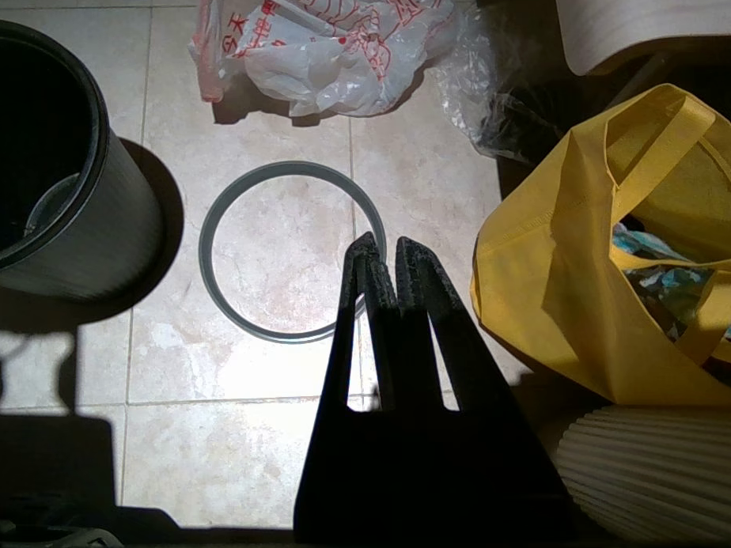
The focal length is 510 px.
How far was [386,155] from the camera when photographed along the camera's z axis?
814 millimetres

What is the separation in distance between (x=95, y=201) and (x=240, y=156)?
0.33 meters

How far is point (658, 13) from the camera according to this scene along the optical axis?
338mm

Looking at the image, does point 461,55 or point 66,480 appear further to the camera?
point 461,55

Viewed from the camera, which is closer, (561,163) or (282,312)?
(561,163)

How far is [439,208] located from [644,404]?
0.40 metres

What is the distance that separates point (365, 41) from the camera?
73.9 cm

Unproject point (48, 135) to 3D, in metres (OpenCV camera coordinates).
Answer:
(-0.394, -0.172, 0.616)

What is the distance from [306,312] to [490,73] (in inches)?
19.56

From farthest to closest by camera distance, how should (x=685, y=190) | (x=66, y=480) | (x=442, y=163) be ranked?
(x=442, y=163) → (x=66, y=480) → (x=685, y=190)

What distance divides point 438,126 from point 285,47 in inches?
11.60

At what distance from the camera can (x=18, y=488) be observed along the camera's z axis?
0.64m

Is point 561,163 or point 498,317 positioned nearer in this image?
point 561,163

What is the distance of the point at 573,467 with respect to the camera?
55.2cm

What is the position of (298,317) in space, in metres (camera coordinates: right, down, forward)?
(-0.096, 0.061, 0.720)

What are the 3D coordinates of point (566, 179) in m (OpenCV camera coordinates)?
(0.189, -0.091, 0.486)

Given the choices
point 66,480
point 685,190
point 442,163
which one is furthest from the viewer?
point 442,163

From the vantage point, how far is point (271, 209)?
0.76 meters

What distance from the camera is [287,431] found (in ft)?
2.23

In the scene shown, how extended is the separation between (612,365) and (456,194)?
37.4 cm

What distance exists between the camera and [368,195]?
0.79 metres

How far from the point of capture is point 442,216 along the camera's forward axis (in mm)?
798

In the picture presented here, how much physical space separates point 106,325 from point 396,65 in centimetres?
56.8
